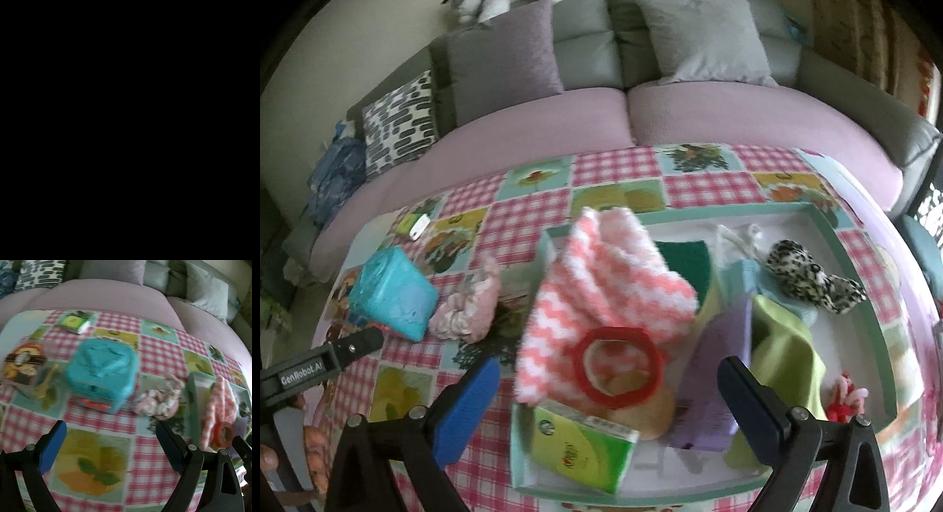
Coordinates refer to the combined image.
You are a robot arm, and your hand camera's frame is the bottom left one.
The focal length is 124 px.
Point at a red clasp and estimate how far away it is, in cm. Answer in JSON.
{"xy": [95, 404], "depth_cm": 16.7}
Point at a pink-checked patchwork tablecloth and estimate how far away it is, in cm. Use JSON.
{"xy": [151, 467], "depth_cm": 16.5}
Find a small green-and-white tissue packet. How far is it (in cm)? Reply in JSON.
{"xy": [74, 323], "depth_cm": 27.1}
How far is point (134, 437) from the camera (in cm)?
18.9
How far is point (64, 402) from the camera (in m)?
0.207
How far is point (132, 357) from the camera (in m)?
0.151
